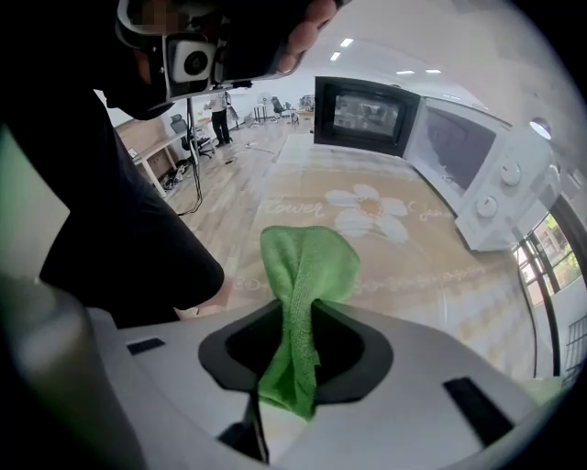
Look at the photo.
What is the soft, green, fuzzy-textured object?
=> A green cloth
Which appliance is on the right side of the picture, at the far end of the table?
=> A white microwave
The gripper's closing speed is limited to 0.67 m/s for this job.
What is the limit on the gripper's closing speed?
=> The gripper's closing speed is limited to 0.67 m/s.
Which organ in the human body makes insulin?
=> The pancreas
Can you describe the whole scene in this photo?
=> A gripper holds a green cloth near a table with a flower-patterned cover, where a white microwave stands with its door open. A person in dark clothing is close by on the left. Behind them is a bright room with a wooden floor, desks, chairs and another person standing.
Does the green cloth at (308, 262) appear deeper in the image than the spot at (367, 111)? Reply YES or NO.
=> NO
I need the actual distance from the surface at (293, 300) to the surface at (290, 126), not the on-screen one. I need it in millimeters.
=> 4987 mm
